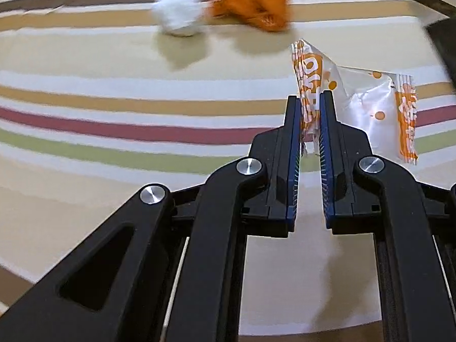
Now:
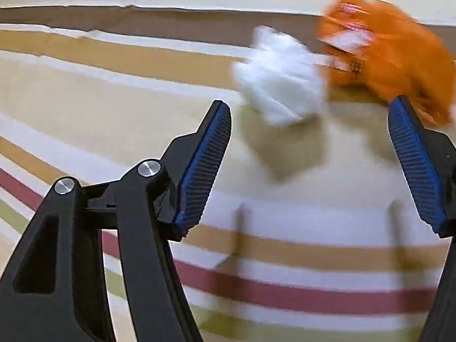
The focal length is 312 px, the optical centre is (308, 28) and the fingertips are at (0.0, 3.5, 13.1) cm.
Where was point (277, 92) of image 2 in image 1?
[173, 11]
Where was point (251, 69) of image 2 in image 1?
[159, 3]
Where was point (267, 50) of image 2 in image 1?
out of view
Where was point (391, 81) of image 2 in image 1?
out of view
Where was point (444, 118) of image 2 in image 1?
[280, 24]
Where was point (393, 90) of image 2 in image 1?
[242, 7]
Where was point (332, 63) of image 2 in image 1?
[213, 4]
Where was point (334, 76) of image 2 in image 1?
[213, 11]
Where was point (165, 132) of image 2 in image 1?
[112, 54]
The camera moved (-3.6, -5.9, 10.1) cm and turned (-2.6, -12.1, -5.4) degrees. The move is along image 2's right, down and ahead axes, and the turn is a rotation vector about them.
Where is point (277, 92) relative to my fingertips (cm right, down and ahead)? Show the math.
In image 1: (173, 11)
Lens distortion: noticeable, but triangulation still works here
Without the rotation = (173, 11) rotated by (2.6, 12.1, 5.4) degrees = (248, -11)
Parallax in y = -11 − 92 = -103 px
Pixels from centre = -11 − 28 = -39 px
Depth = (focal length × move down − pixels from centre × move ahead) ÷ parallax = (312 × (-5.9) − (-39) × 10.1) ÷ (-103) = (-1840.8 − (-393.9)) ÷ (-103) = -1446.9 ÷ (-103) = 14.0 cm
Right of the camera = (x − centre x) × depth ÷ focal length = (277 − 308) × 14.0 ÷ 312 = -1.4 cm
Down from the camera = (y − centre y) × depth ÷ focal length = (92 − 28) × 14.0 ÷ 312 = 2.9 cm
Offset = (right, down, depth) − fingertips = (-1.4, 2.9, 14.0) − (0.0, 3.5, 13.1) = (-1.4, -0.6, 0.9) cm
Is that point where the fingertips would close? maybe
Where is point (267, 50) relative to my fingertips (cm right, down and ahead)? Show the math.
In image 1: out of view, so can't triangulate
Depth by eye ≈ 14.9 cm
Right of the camera = (x − centre x) × depth ÷ focal length = (267 − 308) × 14.9 ÷ 312 = -2.0 cm
Down from the camera = (y − centre y) × depth ÷ focal length = (50 − 28) × 14.9 ÷ 312 = 1.1 cm
Offset = (right, down, depth) − fingertips = (-2.0, 1.1, 14.9) − (0.0, 3.5, 13.1) = (-2.0, -2.4, 1.8) cm
Is that point where the fingertips would close? no
